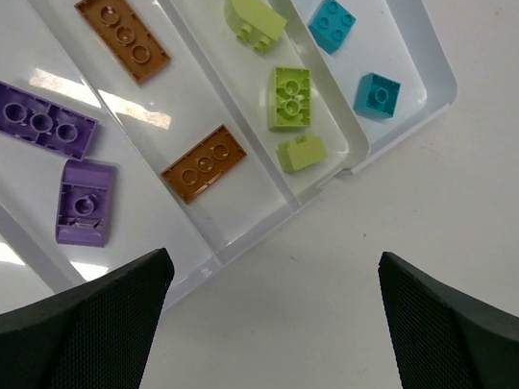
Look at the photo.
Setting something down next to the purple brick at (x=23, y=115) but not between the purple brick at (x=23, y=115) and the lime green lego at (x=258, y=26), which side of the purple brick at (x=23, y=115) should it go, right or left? left
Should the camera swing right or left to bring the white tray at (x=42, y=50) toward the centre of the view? left
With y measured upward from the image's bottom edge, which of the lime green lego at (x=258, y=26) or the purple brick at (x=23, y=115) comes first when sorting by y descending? the lime green lego
